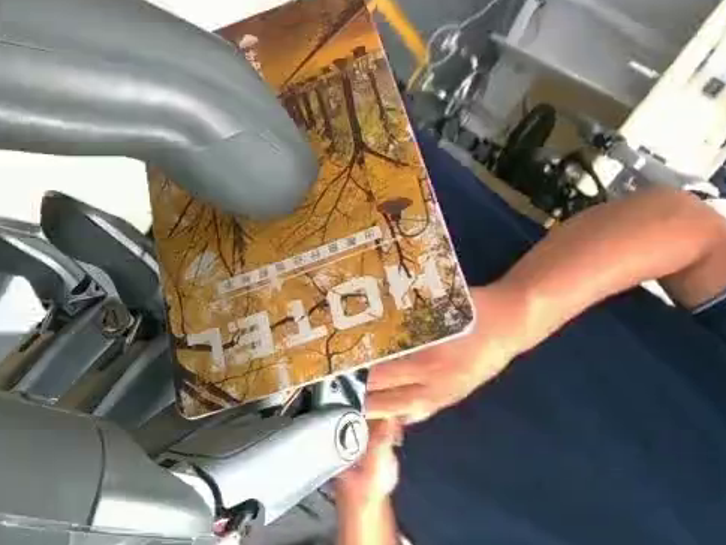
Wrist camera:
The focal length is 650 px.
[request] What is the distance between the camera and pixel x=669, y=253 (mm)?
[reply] 549
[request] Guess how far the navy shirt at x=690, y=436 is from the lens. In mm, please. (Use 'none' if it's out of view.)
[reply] 516
